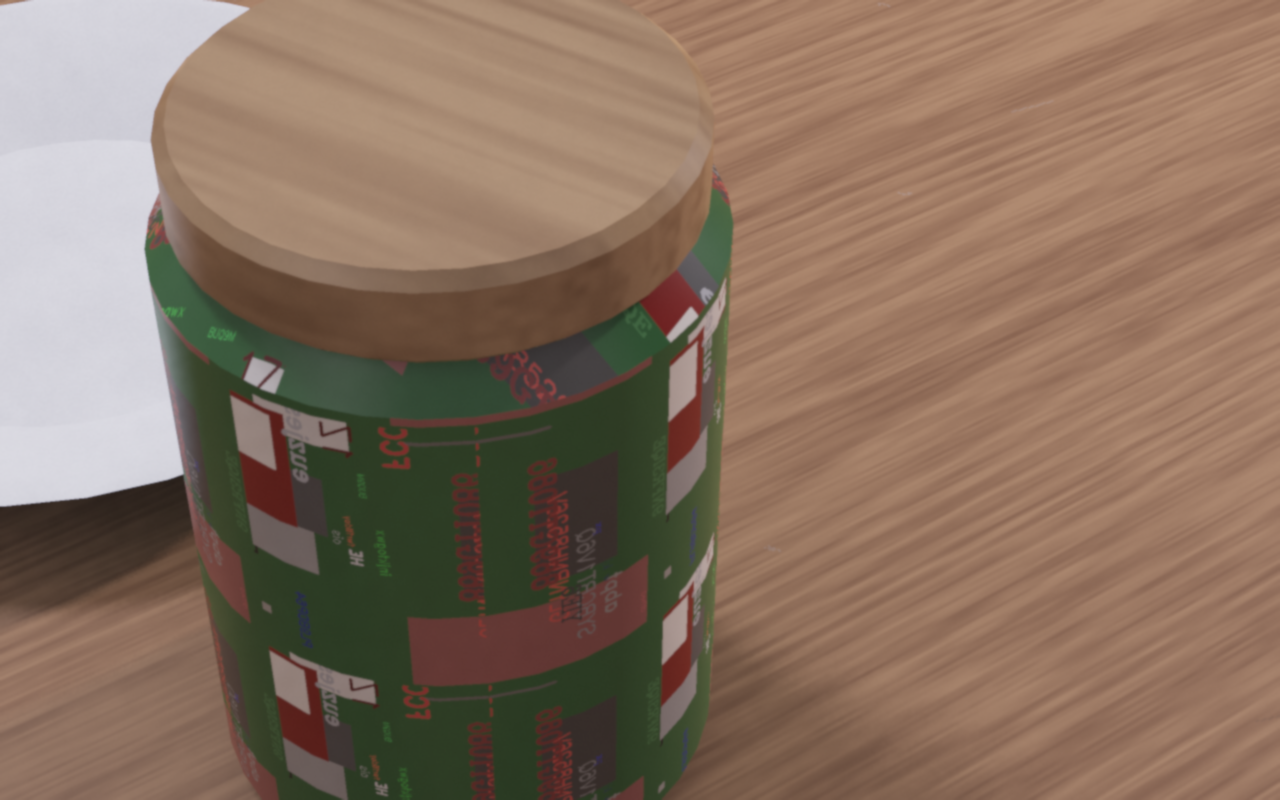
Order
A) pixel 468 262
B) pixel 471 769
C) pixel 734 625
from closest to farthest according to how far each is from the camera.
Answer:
1. pixel 468 262
2. pixel 471 769
3. pixel 734 625

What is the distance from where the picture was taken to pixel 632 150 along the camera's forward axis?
289 mm

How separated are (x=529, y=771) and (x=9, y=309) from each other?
0.179 m

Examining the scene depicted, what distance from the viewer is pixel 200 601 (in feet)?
1.304

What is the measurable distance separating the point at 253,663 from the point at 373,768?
24 millimetres

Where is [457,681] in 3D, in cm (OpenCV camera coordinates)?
(-2.6, 4.0, 31.5)

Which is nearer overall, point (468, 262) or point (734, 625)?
point (468, 262)

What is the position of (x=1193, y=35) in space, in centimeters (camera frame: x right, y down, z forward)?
(13.4, -8.8, 53.7)

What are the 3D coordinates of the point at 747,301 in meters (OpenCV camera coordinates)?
(0.022, -0.020, 0.461)

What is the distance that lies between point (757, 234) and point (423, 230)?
209mm

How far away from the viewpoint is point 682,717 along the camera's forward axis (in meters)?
0.352

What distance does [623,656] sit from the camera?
325 mm

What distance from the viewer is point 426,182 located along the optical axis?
11.17 inches

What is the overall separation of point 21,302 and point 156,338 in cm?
3.1

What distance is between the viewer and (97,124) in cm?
49.5

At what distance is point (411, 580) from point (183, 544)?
12.0 cm

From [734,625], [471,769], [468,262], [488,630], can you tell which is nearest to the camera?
[468,262]

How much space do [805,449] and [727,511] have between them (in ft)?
0.076

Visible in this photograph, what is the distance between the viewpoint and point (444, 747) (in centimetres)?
32.4

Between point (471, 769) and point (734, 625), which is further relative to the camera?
point (734, 625)

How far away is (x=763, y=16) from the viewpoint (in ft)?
1.777

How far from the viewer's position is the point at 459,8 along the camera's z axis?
314 mm

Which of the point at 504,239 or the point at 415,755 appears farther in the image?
the point at 415,755
